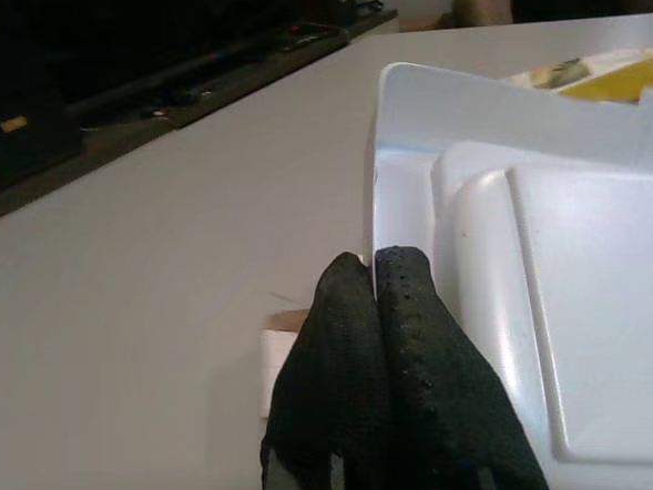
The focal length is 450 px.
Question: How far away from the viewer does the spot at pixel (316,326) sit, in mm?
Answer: 70 mm.

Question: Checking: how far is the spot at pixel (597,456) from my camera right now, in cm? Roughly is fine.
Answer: 8 cm.

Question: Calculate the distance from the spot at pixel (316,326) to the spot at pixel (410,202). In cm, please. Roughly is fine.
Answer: 7 cm.

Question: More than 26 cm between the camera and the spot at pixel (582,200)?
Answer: No.

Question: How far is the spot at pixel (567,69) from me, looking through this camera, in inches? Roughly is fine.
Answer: 18 in.

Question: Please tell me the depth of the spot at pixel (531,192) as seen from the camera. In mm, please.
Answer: 118 mm.

